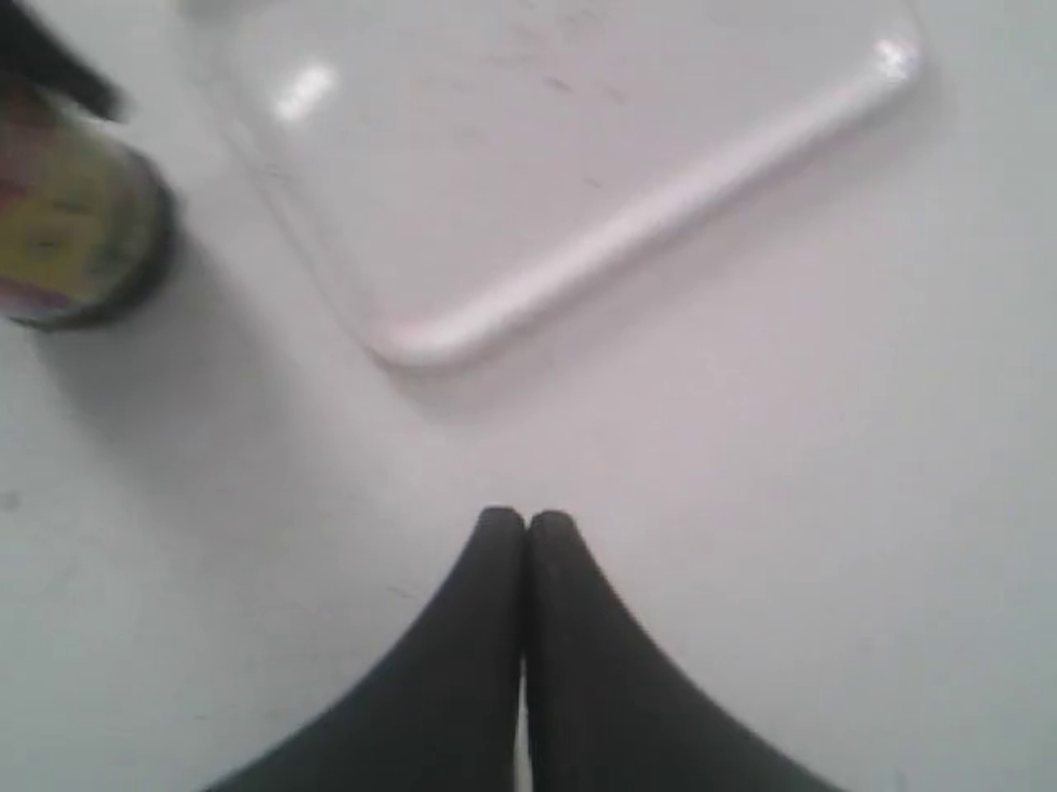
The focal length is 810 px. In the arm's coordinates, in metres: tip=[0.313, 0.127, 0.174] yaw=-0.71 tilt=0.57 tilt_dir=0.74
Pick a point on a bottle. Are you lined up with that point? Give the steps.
Bottle: pixel (86, 205)
Where the gripper would land: (479, 555)
Offset right in the image ≈ -0.117 m
Offset up in the image ≈ 0.097 m
Image right, in the arm's axes = (cos(yaw), sin(yaw)) = (cos(-0.71), sin(-0.71)) = (0.758, -0.652)
Image up, in the arm's axes = (-sin(yaw), cos(yaw)) = (0.652, 0.758)
Move = offset right × image right + offset up × image up = -0.117 × (0.758, -0.652) + 0.097 × (0.652, 0.758) = (-0.025, 0.150) m
Target = tip + move = (0.313, 0.127) + (-0.025, 0.150) = (0.288, 0.277) m
Length of the move = √((-0.025)² + 0.150²) = 0.152 m
Lined up (within 0.02 m)? 0.152 ≥ 0.02, so no
